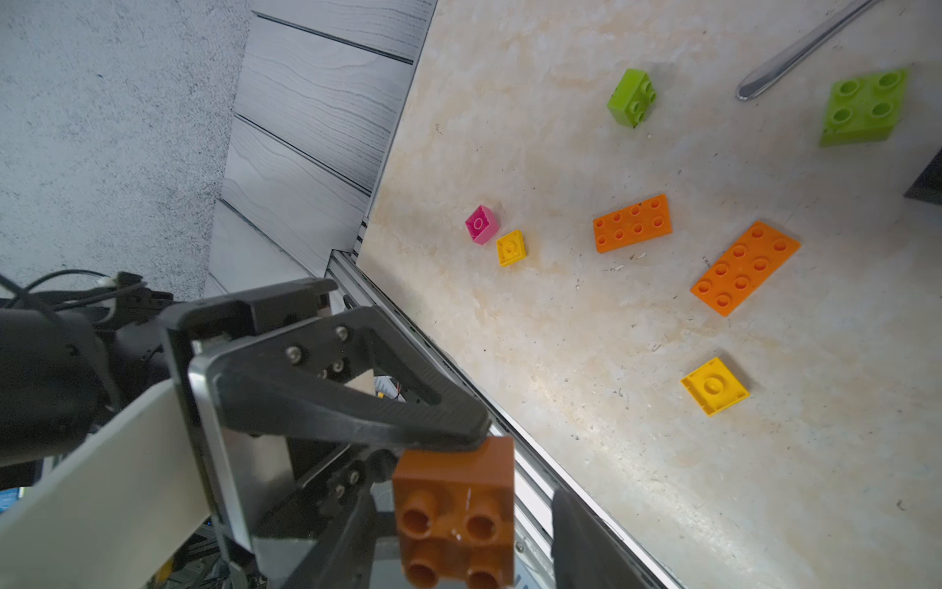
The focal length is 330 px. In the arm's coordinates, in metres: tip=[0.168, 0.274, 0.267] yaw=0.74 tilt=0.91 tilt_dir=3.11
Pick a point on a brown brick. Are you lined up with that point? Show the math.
Brown brick: pixel (454, 514)
Going straight down, the gripper lands at: (466, 500)
Error right in the image ≈ 0.006 m (measured parallel to the ground, though from here the point appears left of the landing spot)
Error up in the image ≈ 0.002 m
Image right, in the arm's axes = (cos(yaw), sin(yaw)) = (cos(0.74), sin(0.74)) = (0.738, 0.674)
Image up, in the arm's axes = (-sin(yaw), cos(yaw)) = (-0.674, 0.738)
Move = error right · image right + error up · image up = 0.006 · (0.738, 0.674) + 0.002 · (-0.674, 0.738) = (0.003, 0.006) m
Target = tip + move = (0.168, 0.274) + (0.003, 0.006) = (0.171, 0.280) m
Length of the move = √(0.003² + 0.006²) = 0.007 m
Lined up (within 0.02 m)? 0.007 < 0.02, so yes
